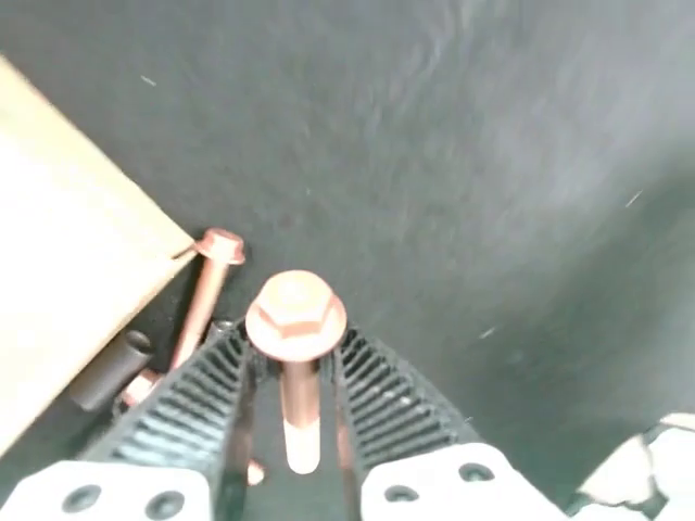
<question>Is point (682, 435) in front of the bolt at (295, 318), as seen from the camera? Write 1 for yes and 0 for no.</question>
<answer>0</answer>
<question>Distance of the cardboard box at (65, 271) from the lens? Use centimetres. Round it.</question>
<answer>~21 cm.</answer>
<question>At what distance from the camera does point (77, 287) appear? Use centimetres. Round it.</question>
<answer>~21 cm.</answer>
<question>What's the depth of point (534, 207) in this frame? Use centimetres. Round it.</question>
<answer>~22 cm.</answer>
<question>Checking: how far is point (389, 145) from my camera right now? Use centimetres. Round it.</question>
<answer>~22 cm.</answer>
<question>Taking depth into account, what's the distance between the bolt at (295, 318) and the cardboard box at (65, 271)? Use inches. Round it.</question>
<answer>~6 in.</answer>
